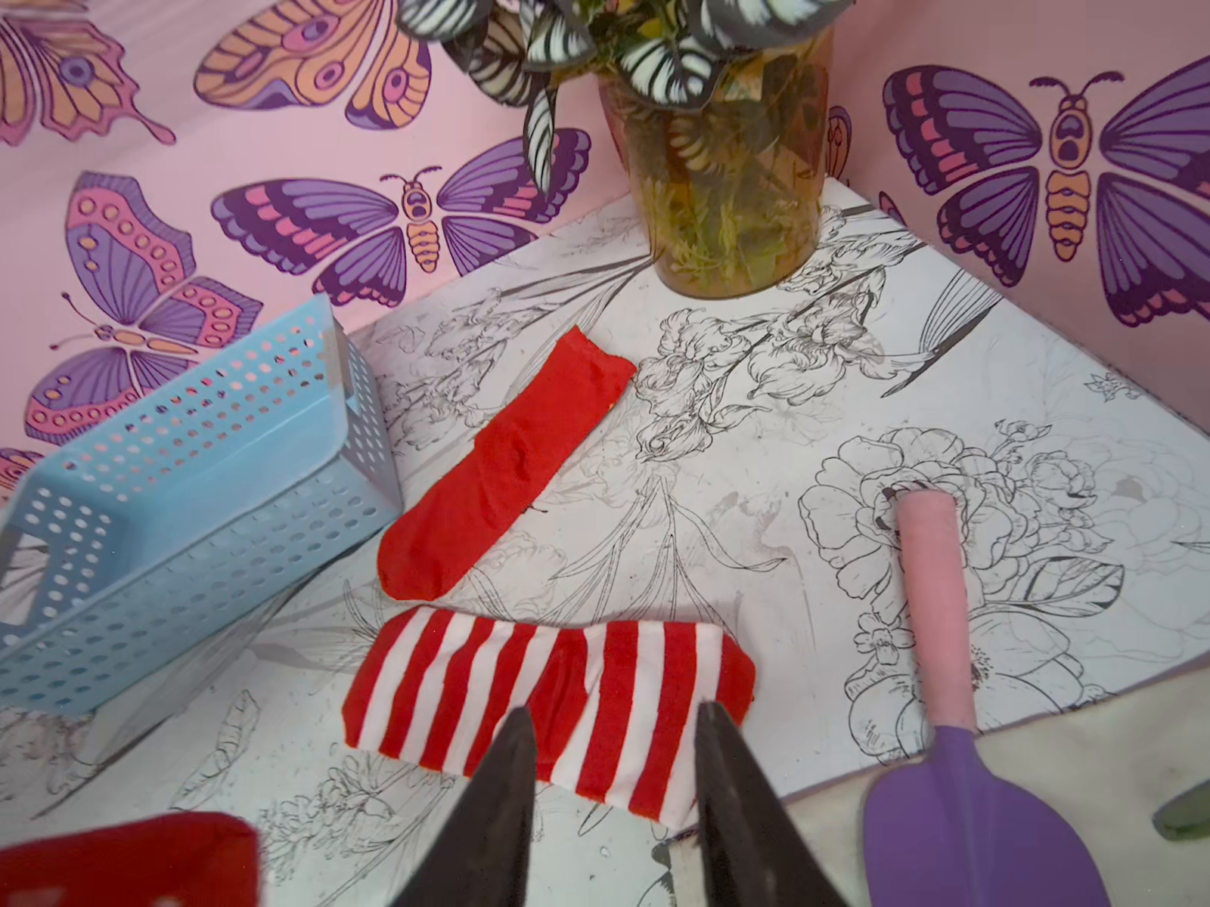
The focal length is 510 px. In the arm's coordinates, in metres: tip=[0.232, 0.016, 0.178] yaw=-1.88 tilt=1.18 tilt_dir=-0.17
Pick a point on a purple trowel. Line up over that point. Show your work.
Purple trowel: pixel (966, 839)
Where the gripper would land: (745, 828)
Gap right in the image ~ 0.081 m
Gap up in the image ~ -0.006 m
Image right, in the arm's axes = (cos(yaw), sin(yaw)) = (cos(-1.88), sin(-1.88)) = (-0.304, -0.953)
Image up, in the arm's axes = (-sin(yaw), cos(yaw)) = (0.953, -0.304)
Move = gap right * image right + gap up * image up = 0.081 * (-0.304, -0.953) + (-0.006) * (0.953, -0.304) = (-0.030, -0.075) m
Target = tip + move = (0.232, 0.016) + (-0.030, -0.075) = (0.202, -0.059) m
Length of the move = sqrt((-0.030)**2 + (-0.075)**2) = 0.081 m
Lined up before moving (within 0.02 m)? 0.081 >= 0.02, so no
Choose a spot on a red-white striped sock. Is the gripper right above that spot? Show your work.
Red-white striped sock: pixel (613, 685)
Where the gripper would land: (745, 828)
Gap right in the image ~ -0.053 m
Gap up in the image ~ 0.053 m
Image right, in the arm's axes = (cos(yaw), sin(yaw)) = (cos(-1.88), sin(-1.88)) = (-0.304, -0.953)
Image up, in the arm's axes = (-sin(yaw), cos(yaw)) = (0.953, -0.304)
Move = gap right * image right + gap up * image up = -0.053 * (-0.304, -0.953) + 0.053 * (0.953, -0.304) = (0.067, 0.034) m
Target = tip + move = (0.232, 0.016) + (0.067, 0.034) = (0.299, 0.050) m
Length of the move = sqrt(0.067**2 + 0.034**2) = 0.075 m
Lined up (within 0.02 m)? 0.075 >= 0.02, so no
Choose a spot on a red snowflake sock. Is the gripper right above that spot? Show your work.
Red snowflake sock: pixel (442, 537)
Where the gripper would land: (745, 828)
Gap right in the image ~ -0.183 m
Gap up in the image ~ 0.159 m
Image right, in the arm's axes = (cos(yaw), sin(yaw)) = (cos(-1.88), sin(-1.88)) = (-0.304, -0.953)
Image up, in the arm's axes = (-sin(yaw), cos(yaw)) = (0.953, -0.304)
Move = gap right * image right + gap up * image up = -0.183 * (-0.304, -0.953) + 0.159 * (0.953, -0.304) = (0.207, 0.126) m
Target = tip + move = (0.232, 0.016) + (0.207, 0.126) = (0.439, 0.142) m
Length of the move = sqrt(0.207**2 + 0.126**2) = 0.242 m
Lined up (within 0.02 m)? 0.242 >= 0.02, so no
